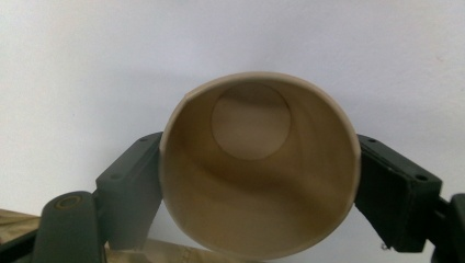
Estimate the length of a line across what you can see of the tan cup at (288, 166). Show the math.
Real size: about 7.0 cm
Edge pixels: (160, 166), (359, 166)
Size in the image = 359 - 160 = 199 px
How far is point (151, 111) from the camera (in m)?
0.167
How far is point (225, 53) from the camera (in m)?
0.155
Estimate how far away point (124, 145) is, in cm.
17.4
